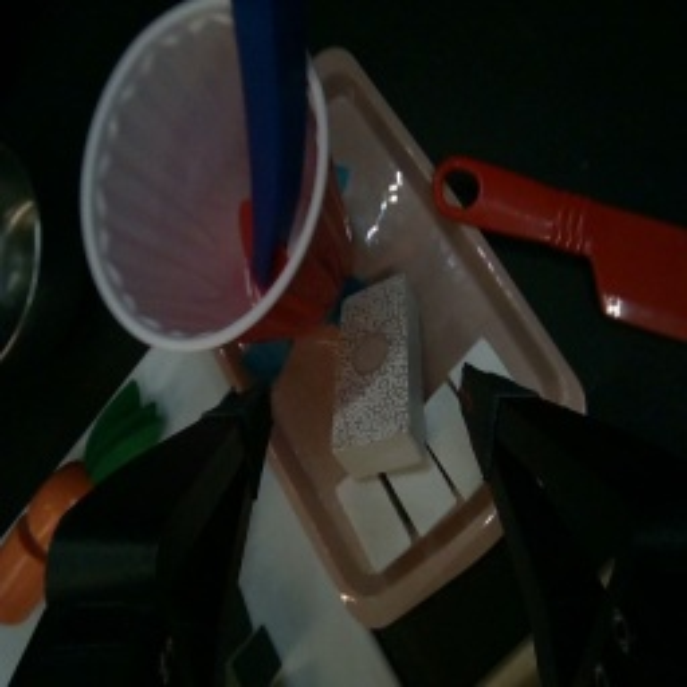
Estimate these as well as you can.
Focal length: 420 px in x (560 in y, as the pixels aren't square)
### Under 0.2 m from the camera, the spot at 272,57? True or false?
True.

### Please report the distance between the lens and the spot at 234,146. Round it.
0.19 m.

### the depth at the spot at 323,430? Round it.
0.23 m.

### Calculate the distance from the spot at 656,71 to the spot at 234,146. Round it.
0.21 m.

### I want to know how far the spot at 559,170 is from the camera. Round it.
0.21 m.

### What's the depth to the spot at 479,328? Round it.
0.22 m.

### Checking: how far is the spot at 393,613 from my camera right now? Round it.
0.21 m.

